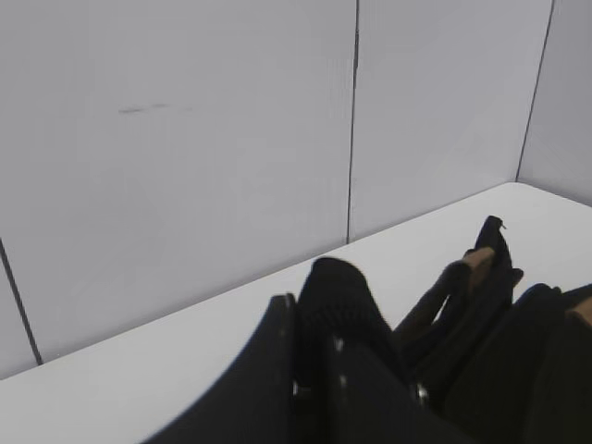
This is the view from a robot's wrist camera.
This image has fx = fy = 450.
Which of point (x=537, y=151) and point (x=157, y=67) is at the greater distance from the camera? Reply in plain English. Farther: point (x=537, y=151)
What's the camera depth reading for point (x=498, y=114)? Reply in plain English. Approximately 28.4 inches.
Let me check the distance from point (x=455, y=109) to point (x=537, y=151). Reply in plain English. Straight line: 8.7 inches.
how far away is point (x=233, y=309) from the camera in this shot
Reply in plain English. Close to 20.1 inches.
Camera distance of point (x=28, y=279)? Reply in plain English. Somewhere near 17.0 inches.
